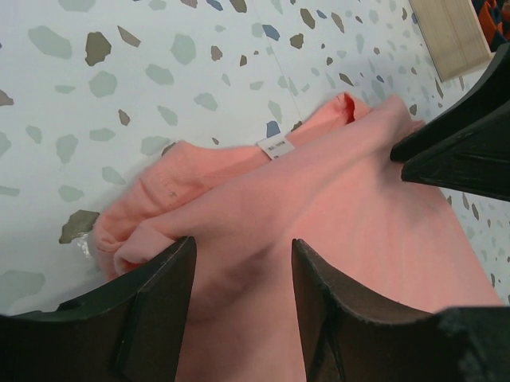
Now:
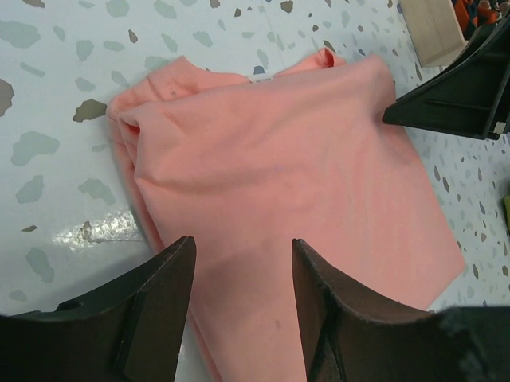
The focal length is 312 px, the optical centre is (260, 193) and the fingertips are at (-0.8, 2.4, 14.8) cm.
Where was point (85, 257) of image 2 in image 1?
out of view
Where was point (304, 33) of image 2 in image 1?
[318, 69]
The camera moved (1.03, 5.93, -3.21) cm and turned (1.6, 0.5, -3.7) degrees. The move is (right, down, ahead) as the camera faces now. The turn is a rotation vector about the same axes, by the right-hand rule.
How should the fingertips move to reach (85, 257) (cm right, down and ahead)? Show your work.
Match in image 1: out of view, so can't triangulate
Depth: about 15.7 cm
Right of the camera = (x - centre x) * depth / focal length = (85 - 260) * 15.7 / 312 = -8.8 cm
Down from the camera = (y - centre y) * depth / focal length = (257 - 193) * 15.7 / 312 = 3.2 cm
From the fingertips = (right, down, depth) - fingertips = (-8.8, 3.2, 15.7) - (-0.8, 2.4, 14.8) = (-8.0, 0.8, 0.9) cm
Between the fingers? no
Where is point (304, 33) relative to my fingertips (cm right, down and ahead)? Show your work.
Match in image 1: (318, 69)
Lens distortion: small
Without the rotation = (318, 69) rotated by (-1.6, -0.5, 3.7) degrees = (322, 83)
Parallax in y = 83 - 33 = 50 px
Pixels from centre = 83 - 193 = -110 px
Depth = (focal length * move down - pixels from centre * move ahead) / parallax = (312 * 5.93 - (-110) * (-3.21)) / 50 = (1850.16 - 353.1) / 50 = 1497.06 / 50 = 29.9 cm
Right of the camera: about 4.3 cm
Down from the camera: about -15.5 cm
From the fingertips = (right, down, depth) - fingertips = (4.3, -15.5, 29.9) - (-0.8, 2.4, 14.8) = (5.1, -17.9, 15.1) cm
Between the fingers? no
